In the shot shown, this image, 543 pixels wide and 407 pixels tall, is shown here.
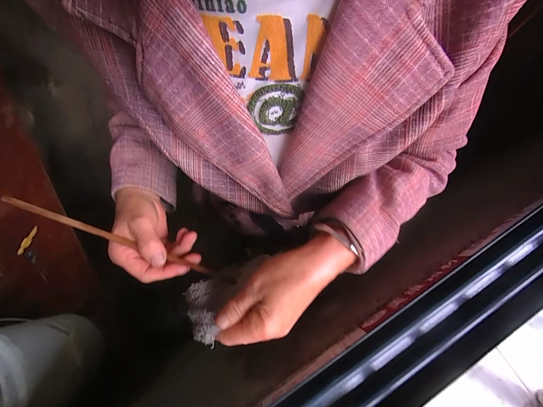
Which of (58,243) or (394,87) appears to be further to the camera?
(58,243)

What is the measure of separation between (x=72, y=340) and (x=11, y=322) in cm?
15.4

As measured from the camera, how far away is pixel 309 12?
0.163m

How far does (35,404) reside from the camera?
0.442 meters

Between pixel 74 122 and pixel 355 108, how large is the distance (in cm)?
191.8

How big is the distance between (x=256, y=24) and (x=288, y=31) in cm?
2.2

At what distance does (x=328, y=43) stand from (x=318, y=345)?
315mm

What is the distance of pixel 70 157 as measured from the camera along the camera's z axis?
137.2cm

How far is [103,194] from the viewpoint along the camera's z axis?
1479mm

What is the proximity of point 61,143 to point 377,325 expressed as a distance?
1749 mm

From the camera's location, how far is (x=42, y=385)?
461 millimetres

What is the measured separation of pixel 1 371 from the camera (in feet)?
1.348

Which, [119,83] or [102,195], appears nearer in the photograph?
[119,83]

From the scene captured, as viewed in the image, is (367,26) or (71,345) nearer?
(367,26)

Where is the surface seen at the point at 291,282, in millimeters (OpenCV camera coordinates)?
(18, 71, 223)

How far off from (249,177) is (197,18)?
0.461 feet

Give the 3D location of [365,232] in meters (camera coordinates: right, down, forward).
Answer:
(0.092, 0.029, 0.242)

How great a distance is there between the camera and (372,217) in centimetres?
25.0

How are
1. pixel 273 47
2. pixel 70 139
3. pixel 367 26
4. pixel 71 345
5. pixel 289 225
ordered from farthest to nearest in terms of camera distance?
1. pixel 70 139
2. pixel 71 345
3. pixel 289 225
4. pixel 273 47
5. pixel 367 26

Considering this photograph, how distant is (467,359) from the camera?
0.801ft

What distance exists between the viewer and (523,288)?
269 mm

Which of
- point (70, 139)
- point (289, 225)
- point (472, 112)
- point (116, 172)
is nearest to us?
point (472, 112)

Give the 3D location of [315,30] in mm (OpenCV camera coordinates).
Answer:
(30, -117, 167)
